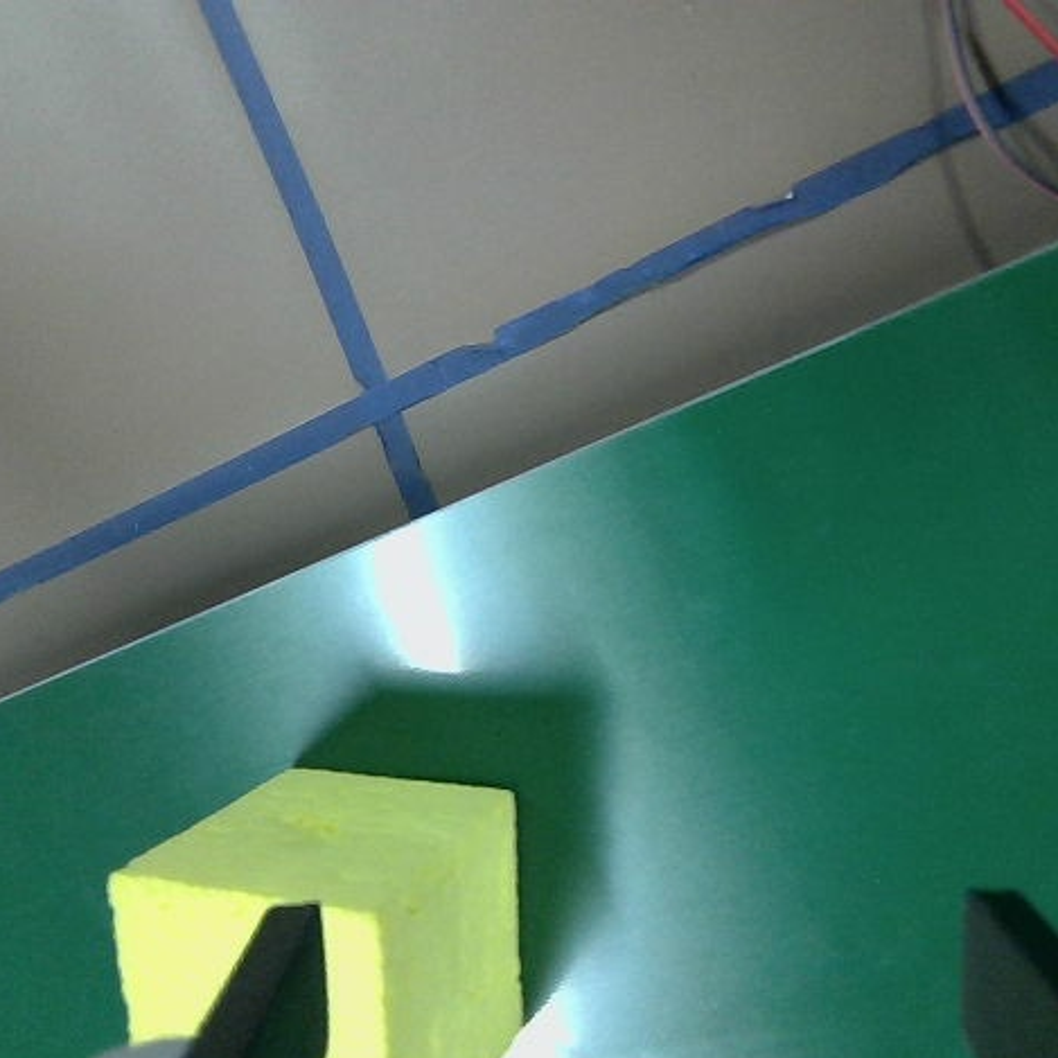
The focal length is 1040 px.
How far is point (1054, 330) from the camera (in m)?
0.191
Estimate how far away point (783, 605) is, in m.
0.214
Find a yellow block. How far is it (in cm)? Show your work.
Location: (407, 862)
Opposite edges: (116, 926), (515, 926)
Size in pixels = 515 - 116 = 399 px
Actual size ≈ 8.3 cm
Distance = focal length × actual size / size in pixels = 1040 × 8.3 / 399 = 21.6 cm
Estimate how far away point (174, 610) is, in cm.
34.5
